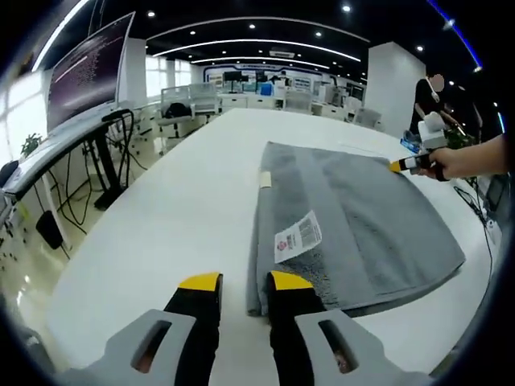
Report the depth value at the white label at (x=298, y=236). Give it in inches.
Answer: ~5.4 in
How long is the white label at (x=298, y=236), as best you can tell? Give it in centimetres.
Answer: ~4.5 cm
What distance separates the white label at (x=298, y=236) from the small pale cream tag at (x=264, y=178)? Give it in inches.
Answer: ~5.0 in
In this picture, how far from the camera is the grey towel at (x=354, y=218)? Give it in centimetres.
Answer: ~18.4 cm
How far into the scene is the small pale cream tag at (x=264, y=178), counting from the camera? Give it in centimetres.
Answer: ~24.9 cm
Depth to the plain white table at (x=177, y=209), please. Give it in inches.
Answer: ~7.5 in
